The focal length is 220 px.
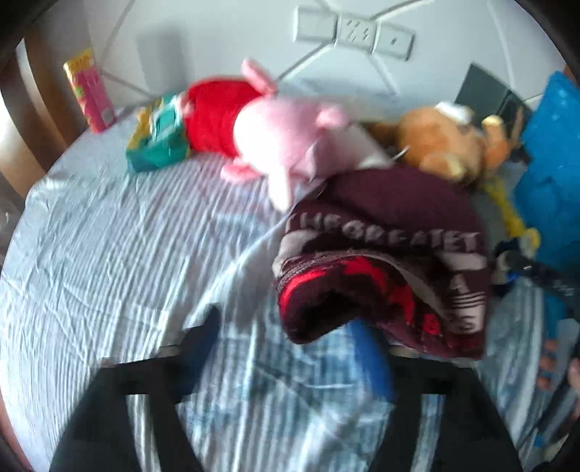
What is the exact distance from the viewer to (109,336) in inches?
5.87

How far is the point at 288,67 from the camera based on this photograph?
1.209 feet

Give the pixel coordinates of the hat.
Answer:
(384, 261)

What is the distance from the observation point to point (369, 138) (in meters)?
0.223

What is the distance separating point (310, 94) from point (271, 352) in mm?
411

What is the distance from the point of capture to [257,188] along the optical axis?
0.226 meters

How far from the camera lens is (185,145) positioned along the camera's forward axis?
235mm

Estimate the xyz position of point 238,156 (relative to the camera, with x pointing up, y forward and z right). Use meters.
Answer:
(0.097, 0.221, -0.051)

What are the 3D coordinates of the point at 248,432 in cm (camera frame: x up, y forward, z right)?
(-13.9, 12.5, -2.8)

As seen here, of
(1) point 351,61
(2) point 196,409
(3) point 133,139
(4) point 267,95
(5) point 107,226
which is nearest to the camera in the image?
(2) point 196,409

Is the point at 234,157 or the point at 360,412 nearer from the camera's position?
the point at 360,412

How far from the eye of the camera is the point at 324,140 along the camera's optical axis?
0.156m

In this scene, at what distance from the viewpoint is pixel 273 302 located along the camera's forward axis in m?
0.173

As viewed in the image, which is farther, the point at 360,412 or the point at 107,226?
the point at 107,226

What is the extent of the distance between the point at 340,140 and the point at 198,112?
5.93 inches

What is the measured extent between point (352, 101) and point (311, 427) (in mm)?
390

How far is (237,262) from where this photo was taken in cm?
18.8

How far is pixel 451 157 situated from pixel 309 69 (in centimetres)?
38.8
